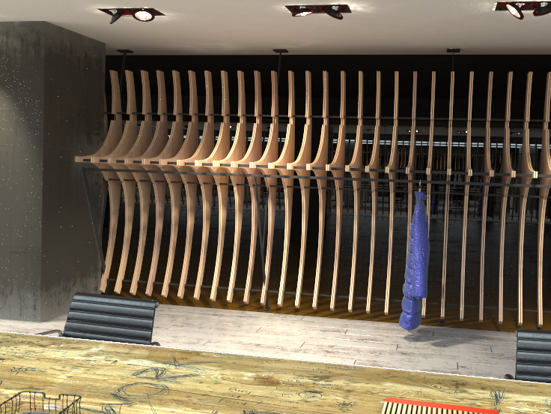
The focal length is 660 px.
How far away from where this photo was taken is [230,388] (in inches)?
93.7

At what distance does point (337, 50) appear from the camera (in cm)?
706

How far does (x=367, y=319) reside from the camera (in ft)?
22.3

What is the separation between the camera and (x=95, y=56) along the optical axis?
700cm

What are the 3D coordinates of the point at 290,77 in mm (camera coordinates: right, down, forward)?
(153, -1343, 6872)

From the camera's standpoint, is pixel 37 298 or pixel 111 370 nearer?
pixel 111 370

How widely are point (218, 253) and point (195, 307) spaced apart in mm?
618

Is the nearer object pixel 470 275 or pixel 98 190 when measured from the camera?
pixel 98 190

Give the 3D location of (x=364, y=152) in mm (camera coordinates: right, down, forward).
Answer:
(1840, -1116, 13557)

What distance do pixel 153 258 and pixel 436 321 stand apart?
10.2 ft

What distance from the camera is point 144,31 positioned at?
6412mm

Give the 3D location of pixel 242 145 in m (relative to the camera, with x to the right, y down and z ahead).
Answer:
(-0.36, -0.67, 7.15)

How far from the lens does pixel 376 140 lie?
664 cm

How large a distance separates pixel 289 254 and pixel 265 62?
148 inches

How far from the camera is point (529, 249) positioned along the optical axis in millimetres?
12868

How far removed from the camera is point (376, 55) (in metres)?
8.00

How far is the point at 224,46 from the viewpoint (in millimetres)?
7112

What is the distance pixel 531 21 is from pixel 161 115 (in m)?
3.93

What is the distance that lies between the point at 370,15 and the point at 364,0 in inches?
19.4

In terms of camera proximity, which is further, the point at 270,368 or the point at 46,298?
the point at 46,298

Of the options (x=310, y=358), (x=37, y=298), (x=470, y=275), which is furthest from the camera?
(x=470, y=275)

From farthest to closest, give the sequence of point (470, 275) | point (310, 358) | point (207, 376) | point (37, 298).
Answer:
point (470, 275) > point (37, 298) > point (310, 358) > point (207, 376)

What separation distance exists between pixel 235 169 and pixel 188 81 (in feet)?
16.2
